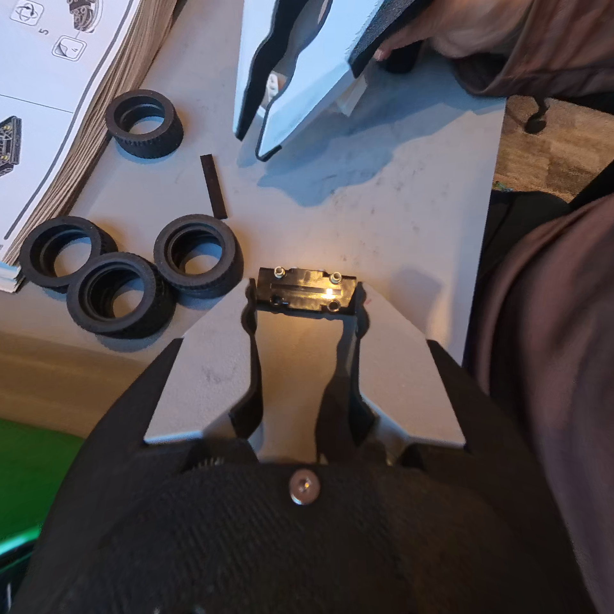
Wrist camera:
Report the depth value at the counter at pixel column 382, row 212.
(A) 170mm (B) 243mm
A
Report the depth value at pixel column 306, row 380.
(A) 291mm (B) 143mm
B
Report the depth value at pixel column 438, row 393.
(A) 72mm (B) 38mm
A
Report the depth value at the black brick assembly at pixel column 305, row 294.
(A) 87mm (B) 246mm (C) 146mm
C
Report the depth value at pixel column 335, row 519.
(A) 46mm (B) 25mm (C) 7mm (D) 14mm
A
Report the depth value at pixel column 480, row 440.
(A) 61mm (B) 111mm (C) 34mm
A
